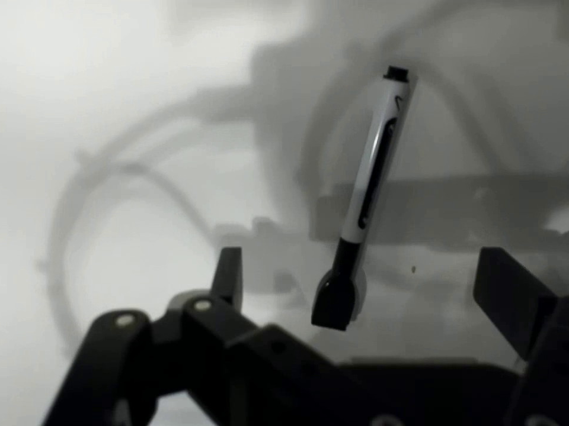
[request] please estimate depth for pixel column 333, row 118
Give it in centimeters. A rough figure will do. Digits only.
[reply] 19
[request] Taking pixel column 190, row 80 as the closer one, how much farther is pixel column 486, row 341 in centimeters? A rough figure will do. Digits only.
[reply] 4
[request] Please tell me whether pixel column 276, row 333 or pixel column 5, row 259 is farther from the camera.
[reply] pixel column 5, row 259
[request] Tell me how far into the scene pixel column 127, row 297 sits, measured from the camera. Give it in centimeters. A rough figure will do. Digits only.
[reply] 22
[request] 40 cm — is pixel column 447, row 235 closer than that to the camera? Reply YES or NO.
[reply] YES
